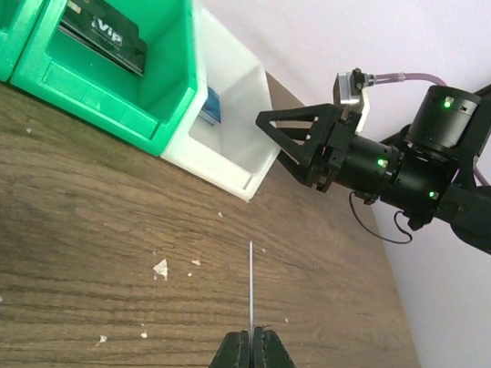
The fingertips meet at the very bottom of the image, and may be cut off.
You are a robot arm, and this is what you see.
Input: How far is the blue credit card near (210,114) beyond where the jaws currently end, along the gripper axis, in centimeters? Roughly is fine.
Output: Around 38 centimeters forward.
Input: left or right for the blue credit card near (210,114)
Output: Left, I think.
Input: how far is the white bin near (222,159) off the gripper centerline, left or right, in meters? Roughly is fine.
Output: Approximately 0.03 meters to the left.
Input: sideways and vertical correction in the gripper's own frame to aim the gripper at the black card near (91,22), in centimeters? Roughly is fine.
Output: Move 15 centimeters to the left and 10 centimeters up.
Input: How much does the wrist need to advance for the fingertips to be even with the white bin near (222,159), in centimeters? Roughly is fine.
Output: About 28 centimeters, forward only.
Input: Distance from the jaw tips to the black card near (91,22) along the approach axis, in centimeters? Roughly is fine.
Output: Approx. 30 centimeters.
